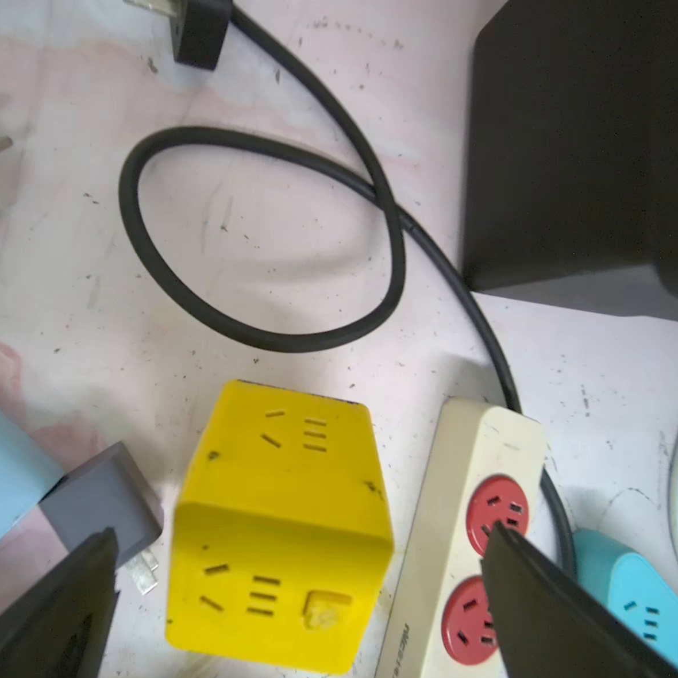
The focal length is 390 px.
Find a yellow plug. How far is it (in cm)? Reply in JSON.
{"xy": [282, 520], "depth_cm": 8.9}
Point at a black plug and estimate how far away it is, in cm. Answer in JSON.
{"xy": [193, 51], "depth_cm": 15.8}
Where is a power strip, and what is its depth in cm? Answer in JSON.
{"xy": [481, 484], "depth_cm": 18.5}
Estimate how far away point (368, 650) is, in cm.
19.7
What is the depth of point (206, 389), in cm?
17.4
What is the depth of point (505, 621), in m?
0.09
